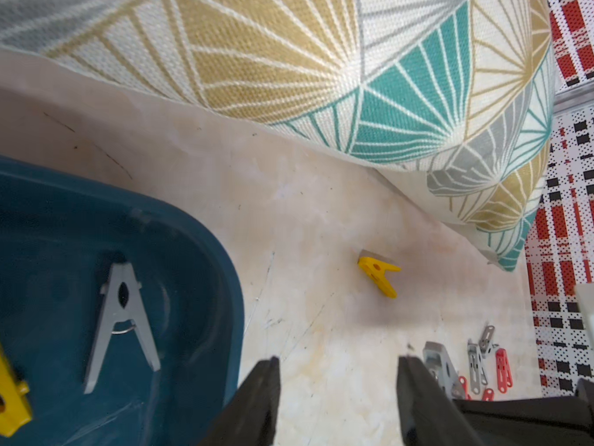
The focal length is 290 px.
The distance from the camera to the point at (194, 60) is eleven centimetres.
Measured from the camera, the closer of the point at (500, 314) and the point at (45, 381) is the point at (45, 381).
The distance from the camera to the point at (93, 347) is sixteen centimetres.
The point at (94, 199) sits twelve centimetres from the camera.
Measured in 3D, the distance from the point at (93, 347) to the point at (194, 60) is thirteen centimetres.
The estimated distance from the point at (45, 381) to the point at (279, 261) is thirteen centimetres.
